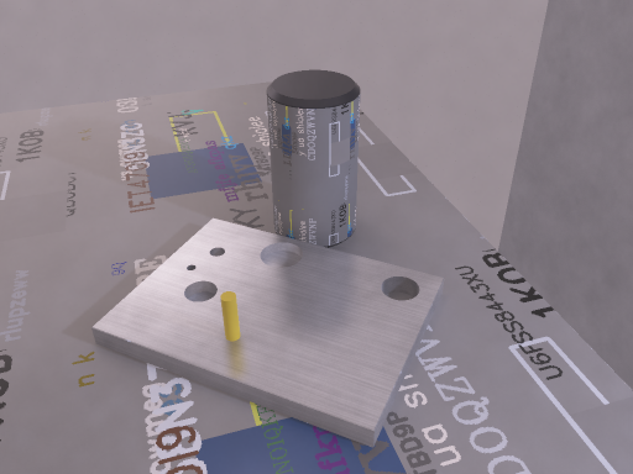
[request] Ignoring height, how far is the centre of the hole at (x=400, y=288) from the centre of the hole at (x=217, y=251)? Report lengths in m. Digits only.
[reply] 0.136
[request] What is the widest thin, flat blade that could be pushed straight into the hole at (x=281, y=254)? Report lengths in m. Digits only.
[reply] 0.031
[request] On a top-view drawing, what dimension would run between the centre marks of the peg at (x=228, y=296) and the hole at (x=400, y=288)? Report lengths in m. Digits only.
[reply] 0.116
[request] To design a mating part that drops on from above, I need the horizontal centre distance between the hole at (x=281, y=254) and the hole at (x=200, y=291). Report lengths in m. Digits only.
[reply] 0.066
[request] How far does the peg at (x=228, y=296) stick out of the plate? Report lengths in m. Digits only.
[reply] 0.032
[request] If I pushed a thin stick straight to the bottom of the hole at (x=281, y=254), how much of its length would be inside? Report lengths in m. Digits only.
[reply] 0.008
